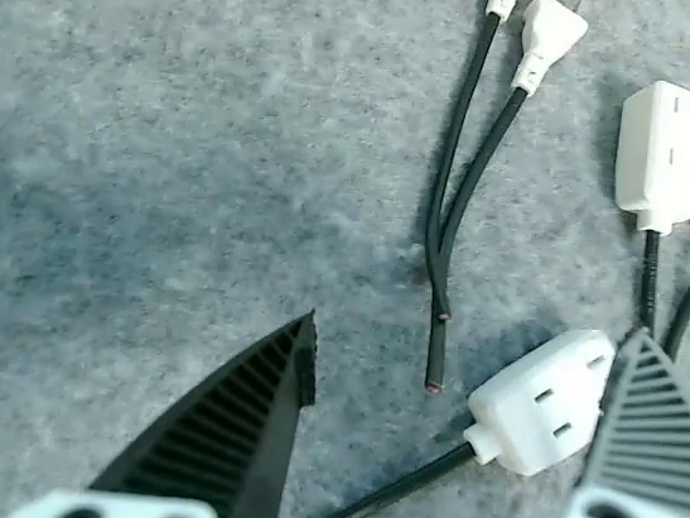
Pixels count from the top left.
| true distance the point at column 438, row 191 to the loose plugs at pixel column 553, row 32 | 3.3 inches. |
| Distance (the point at column 675, row 423, the point at column 135, row 360) | 7.2 inches. |
| the loose plugs at pixel column 553, row 32 depth estimate | 9.4 inches. |
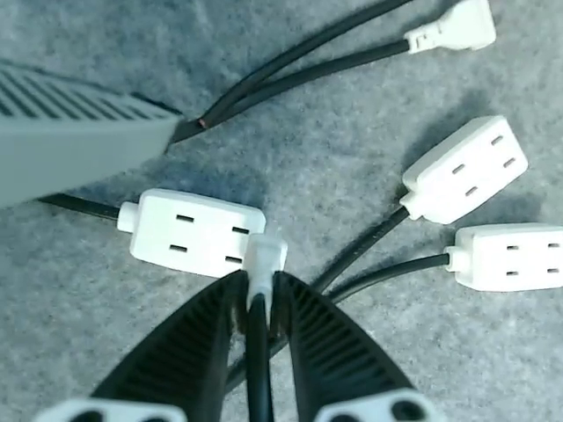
| true distance the white plug at pixel column 265, row 257 to the white sockets at pixel column 465, row 168 | 4.0 inches. |
| Distance (the point at column 434, row 301, the outlet at pixel column 189, row 230) | 5.0 inches. |
| the outlet at pixel column 189, row 230 depth estimate | 6.4 inches. |
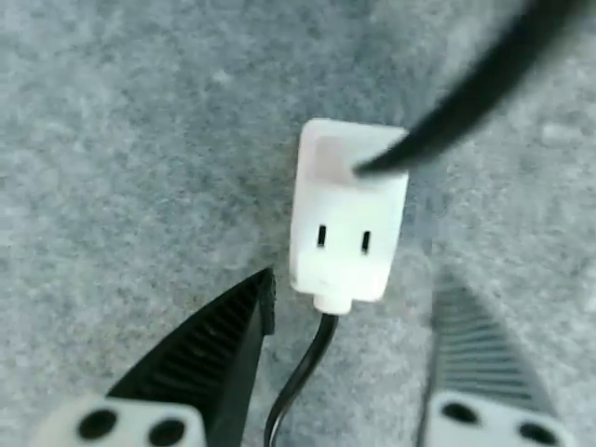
| true distance the white socket at pixel column 345, row 234 to the point at column 325, row 423 | 3.5 inches. |
| Distance (the point at column 157, row 61, the point at column 7, row 60) | 2.8 inches. |
| the white socket at pixel column 345, row 234 depth estimate | 4.8 inches. |
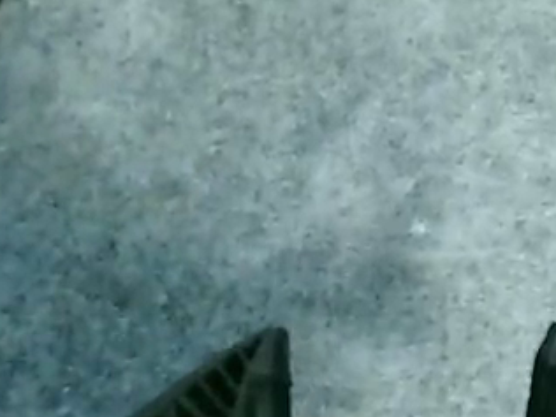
| true distance the point at column 389, row 359 to the point at column 117, row 168 | 2.6 inches. |
| Distance (the point at column 278, row 9, the point at column 81, row 23) | 1.6 inches. |
| the point at column 117, row 168 depth estimate | 6.3 inches. |
